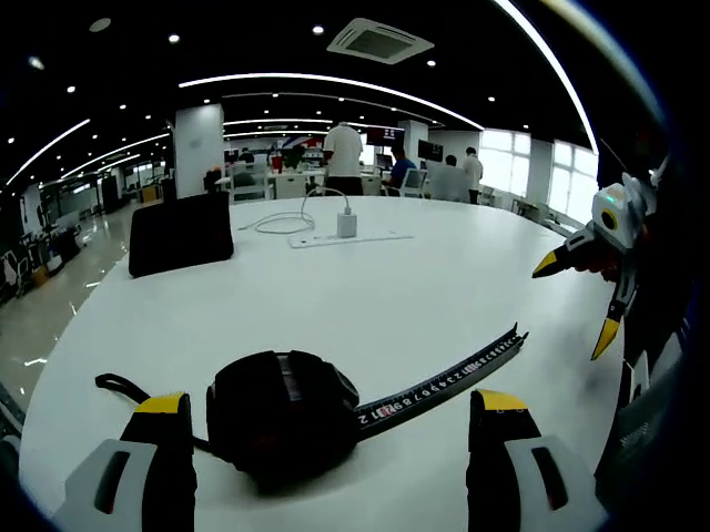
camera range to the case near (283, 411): 3.4 inches
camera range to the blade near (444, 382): 7.0 inches
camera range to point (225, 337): 9.1 inches
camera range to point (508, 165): 159.7 inches
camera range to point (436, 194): 57.1 inches
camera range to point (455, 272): 15.6 inches
